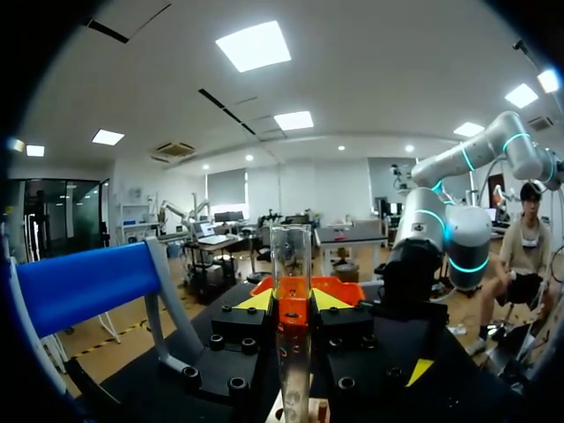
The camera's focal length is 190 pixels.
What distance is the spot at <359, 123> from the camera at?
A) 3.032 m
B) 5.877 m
A) 3.032 m
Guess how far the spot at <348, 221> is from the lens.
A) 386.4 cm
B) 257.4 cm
A) 386.4 cm
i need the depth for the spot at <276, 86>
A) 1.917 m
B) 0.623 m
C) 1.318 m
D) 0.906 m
A) 1.917 m
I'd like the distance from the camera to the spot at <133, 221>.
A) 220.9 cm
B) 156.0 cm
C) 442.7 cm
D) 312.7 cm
D) 312.7 cm
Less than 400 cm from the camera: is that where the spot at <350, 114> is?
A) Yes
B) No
A) Yes
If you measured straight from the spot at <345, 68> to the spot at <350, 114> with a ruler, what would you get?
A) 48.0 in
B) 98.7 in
A) 48.0 in
